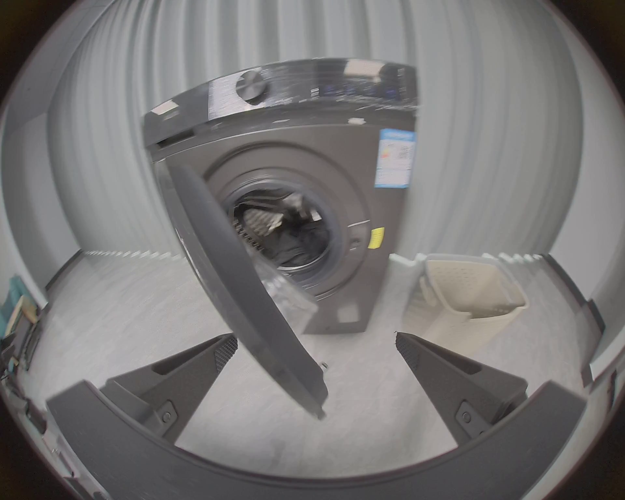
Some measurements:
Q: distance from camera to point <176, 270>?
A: 105.4 centimetres
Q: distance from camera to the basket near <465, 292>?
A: 56.8 centimetres
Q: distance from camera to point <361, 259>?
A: 42.8 centimetres
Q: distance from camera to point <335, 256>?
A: 42.5 centimetres
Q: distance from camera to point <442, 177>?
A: 70.5 centimetres
